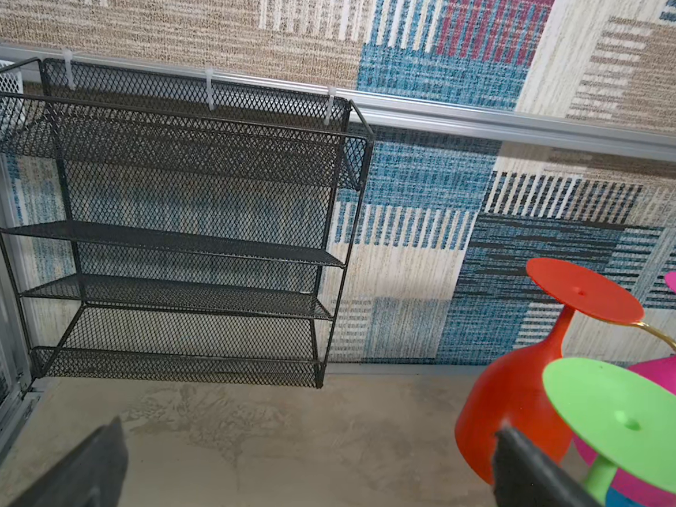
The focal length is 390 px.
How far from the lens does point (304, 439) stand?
51.1 centimetres

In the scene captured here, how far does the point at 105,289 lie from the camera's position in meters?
0.48

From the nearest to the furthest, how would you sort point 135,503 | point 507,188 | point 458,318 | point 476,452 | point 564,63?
point 476,452 < point 135,503 < point 564,63 < point 507,188 < point 458,318

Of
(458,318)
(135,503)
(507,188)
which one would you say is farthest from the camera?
(458,318)

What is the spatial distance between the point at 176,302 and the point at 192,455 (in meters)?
0.17

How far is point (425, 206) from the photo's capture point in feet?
1.85

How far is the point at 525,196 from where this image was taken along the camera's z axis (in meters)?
0.58

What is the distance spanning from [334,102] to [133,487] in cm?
45.0

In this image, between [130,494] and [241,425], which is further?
[241,425]

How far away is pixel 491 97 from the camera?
1.633ft

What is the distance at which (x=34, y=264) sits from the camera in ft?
1.60

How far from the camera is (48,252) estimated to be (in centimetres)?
48.1

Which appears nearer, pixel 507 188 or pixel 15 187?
pixel 15 187

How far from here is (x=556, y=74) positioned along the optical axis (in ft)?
1.63

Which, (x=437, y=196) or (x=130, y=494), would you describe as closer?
(x=130, y=494)

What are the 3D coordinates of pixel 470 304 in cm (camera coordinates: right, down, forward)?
(21.5, 7.5, 66.4)

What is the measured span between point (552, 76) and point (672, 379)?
340 millimetres

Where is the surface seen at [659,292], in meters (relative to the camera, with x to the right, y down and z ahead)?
(0.553, 0.060, 0.723)

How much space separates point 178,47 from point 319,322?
0.41 meters

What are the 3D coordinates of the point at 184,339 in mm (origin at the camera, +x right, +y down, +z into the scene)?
(-214, 110, 530)

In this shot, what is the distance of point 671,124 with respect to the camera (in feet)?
1.85

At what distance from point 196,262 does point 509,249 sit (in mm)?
472

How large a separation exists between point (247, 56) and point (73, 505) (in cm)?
43.6
